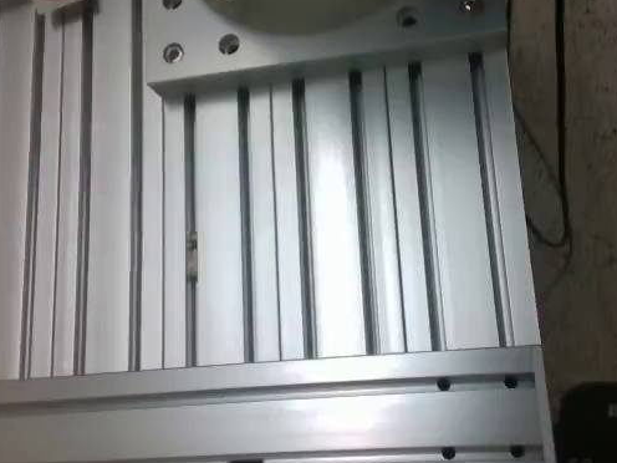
Between the point at (199,261) and the point at (566,336), the nearer to the camera turns out to be the point at (199,261).
The picture puts the point at (234,265) at a depth of 0.38 m.
Of the pair the point at (464,425) and the point at (591,100), the one farther out is the point at (591,100).
Ranking the point at (582,339) and the point at (330,34) by depth, the farther comes out as the point at (582,339).
Measured in 3D, the distance from the point at (199,261) to the point at (330,34) is 0.13 m.
